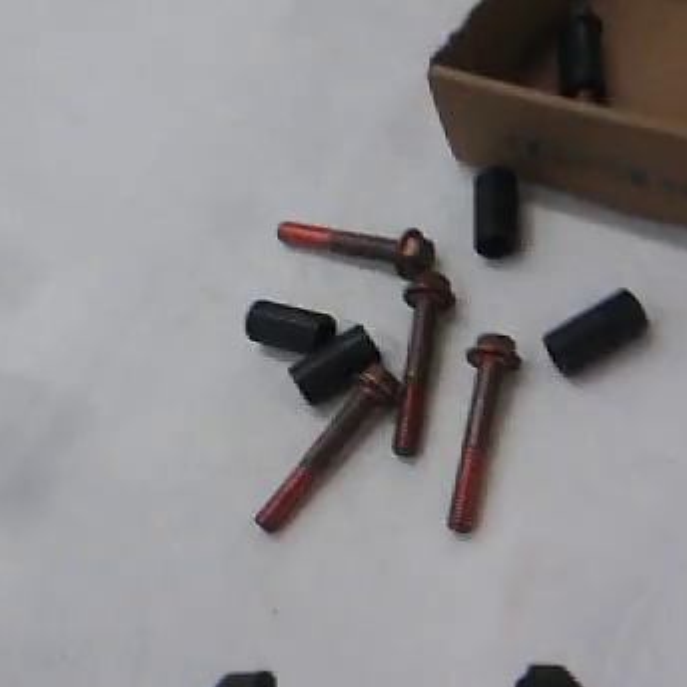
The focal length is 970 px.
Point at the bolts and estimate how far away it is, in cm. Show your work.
Location: (478, 430)
Endpoints: (472, 529), (496, 333)
Size in pixels = sqrt((496 - 472)**2 + (529 - 333)**2) = 197 px
Physical size ~ 7.3 cm
Depth = focal length * physical size / size in pixels = 970 * 7.3 / 197 = 35.9 cm
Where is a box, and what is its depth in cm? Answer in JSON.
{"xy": [676, 148], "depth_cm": 33.9}
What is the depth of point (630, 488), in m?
0.333
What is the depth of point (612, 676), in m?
0.306
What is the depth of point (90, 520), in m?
0.387
